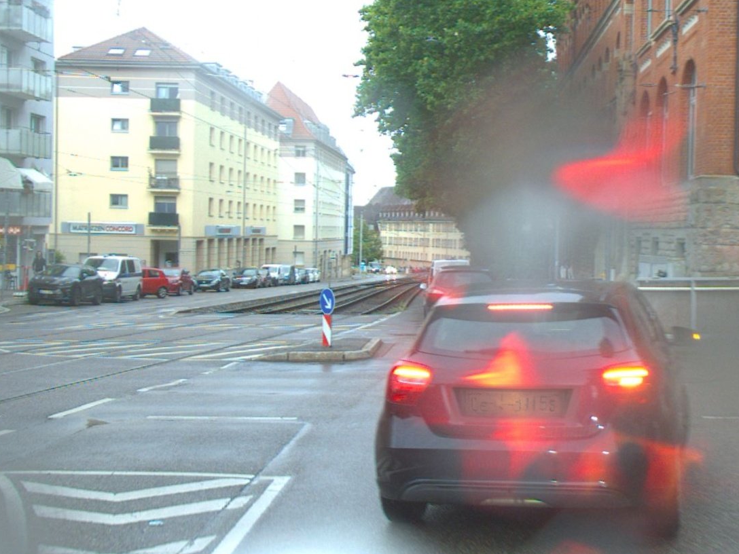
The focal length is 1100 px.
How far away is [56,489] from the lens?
309 inches

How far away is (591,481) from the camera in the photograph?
18.5 ft

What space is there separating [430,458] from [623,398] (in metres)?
1.10

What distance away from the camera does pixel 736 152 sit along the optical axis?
24767mm

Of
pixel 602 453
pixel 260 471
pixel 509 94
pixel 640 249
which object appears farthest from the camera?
pixel 509 94

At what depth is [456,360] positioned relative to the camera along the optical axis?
19.5ft

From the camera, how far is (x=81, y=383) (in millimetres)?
14968

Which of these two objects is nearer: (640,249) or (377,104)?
(640,249)

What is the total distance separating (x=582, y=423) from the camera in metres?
5.68

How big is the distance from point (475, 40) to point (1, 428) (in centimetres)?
4486

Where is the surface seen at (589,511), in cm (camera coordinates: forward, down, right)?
(562, 116, 114)

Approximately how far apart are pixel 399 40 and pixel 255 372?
41539mm

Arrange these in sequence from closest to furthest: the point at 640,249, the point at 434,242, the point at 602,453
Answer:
the point at 602,453 < the point at 434,242 < the point at 640,249

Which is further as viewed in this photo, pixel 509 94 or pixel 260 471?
pixel 509 94

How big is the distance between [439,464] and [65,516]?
255cm

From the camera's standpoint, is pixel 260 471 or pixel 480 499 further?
pixel 260 471

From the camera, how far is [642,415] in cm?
566

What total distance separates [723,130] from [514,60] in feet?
81.3

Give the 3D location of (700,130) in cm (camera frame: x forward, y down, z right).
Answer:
(2569, -333, 790)

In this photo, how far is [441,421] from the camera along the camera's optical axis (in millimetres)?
5970

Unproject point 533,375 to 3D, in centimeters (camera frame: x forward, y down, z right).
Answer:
(581, 50, 87)

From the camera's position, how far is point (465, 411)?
5.88m

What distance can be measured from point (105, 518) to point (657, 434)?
3.41 metres
